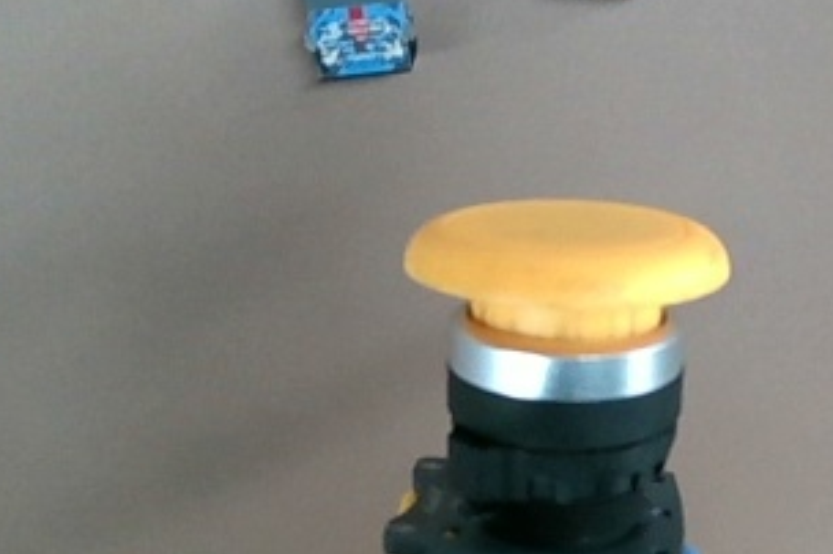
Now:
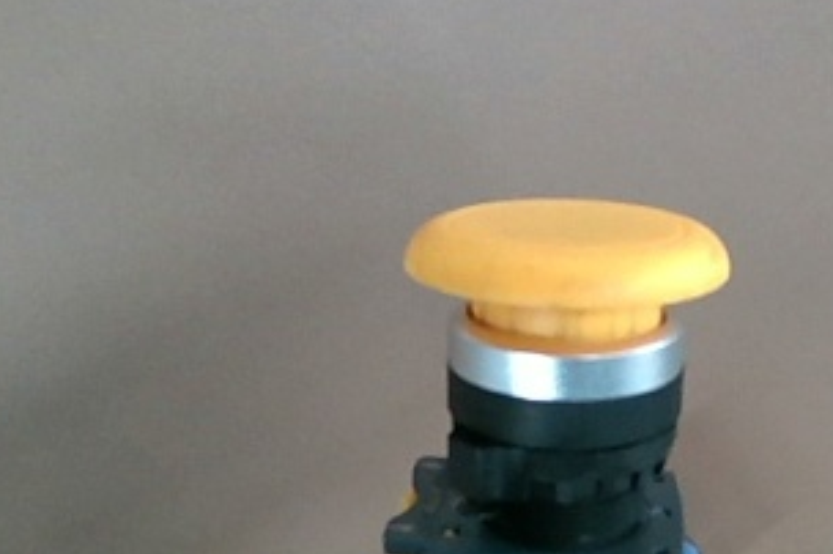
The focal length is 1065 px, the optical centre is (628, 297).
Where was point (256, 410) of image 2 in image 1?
[61, 532]
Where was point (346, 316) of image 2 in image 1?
[166, 457]
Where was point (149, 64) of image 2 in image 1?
out of view
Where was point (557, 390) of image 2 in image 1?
moved
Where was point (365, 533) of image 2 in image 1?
out of view
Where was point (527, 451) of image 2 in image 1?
moved
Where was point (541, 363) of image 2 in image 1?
moved
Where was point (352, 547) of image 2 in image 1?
out of view
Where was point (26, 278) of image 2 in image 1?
out of view
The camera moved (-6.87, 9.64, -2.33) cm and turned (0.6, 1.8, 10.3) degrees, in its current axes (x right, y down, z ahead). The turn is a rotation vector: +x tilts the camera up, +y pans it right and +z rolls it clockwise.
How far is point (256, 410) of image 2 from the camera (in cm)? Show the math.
In image 1: (61, 532)
Lens distortion: small
With the camera's turn undone = (61, 532) rotated by (-0.6, -1.8, -10.3) degrees = (69, 650)
Disparity in y = 650 − 410 = 240 px
Pixels from centre = 650 − 297 = 353 px
Depth = (focal length × move down − pixels from centre × move ahead) ÷ disparity = (1065 × 9.64 − 353 × (-2.33)) ÷ 240 = (10266.6 − (-822.49)) ÷ 240 = 11089.09 ÷ 240 = 46.2 cm
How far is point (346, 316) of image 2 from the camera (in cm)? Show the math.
In image 1: (166, 457)
Lens distortion: small
With the camera's turn undone = (166, 457) rotated by (-0.6, -1.8, -10.3) degrees = (163, 555)
Disparity in y = 555 − 316 = 239 px
Pixels from centre = 555 − 297 = 258 px
Depth = (focal length × move down − pixels from centre × move ahead) ÷ disparity = (1065 × 9.64 − 258 × (-2.33)) ÷ 239 = (10266.6 − (-601.14)) ÷ 239 = 10867.74 ÷ 239 = 45.5 cm
